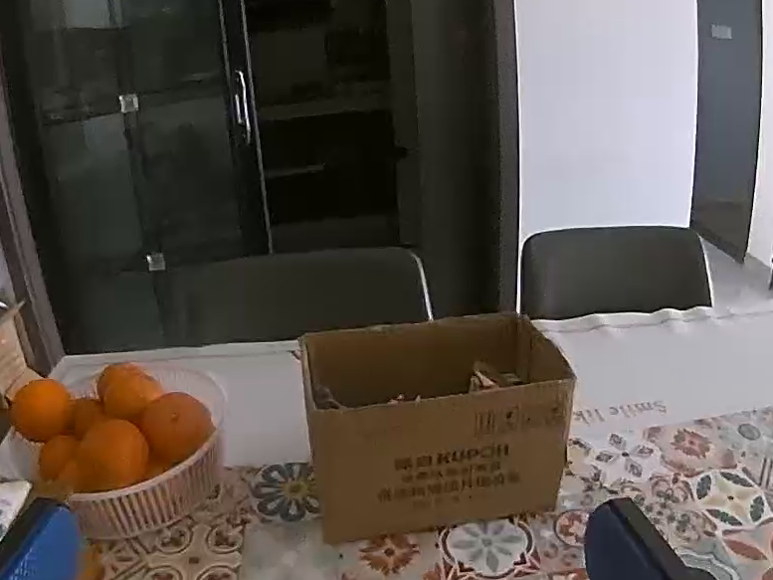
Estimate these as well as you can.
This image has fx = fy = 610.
- Is the cardboard box near x=441, y=459 small enough across to fit a 0.09m opening?
- No.
